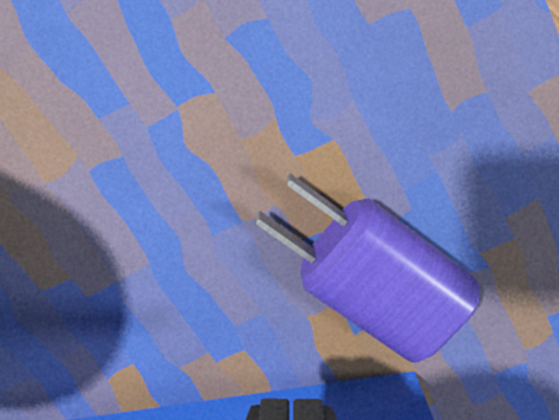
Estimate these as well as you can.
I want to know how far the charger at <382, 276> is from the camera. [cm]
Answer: 13.4
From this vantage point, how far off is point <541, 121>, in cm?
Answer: 14.1
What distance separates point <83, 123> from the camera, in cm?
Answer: 13.9
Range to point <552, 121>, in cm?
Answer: 14.1
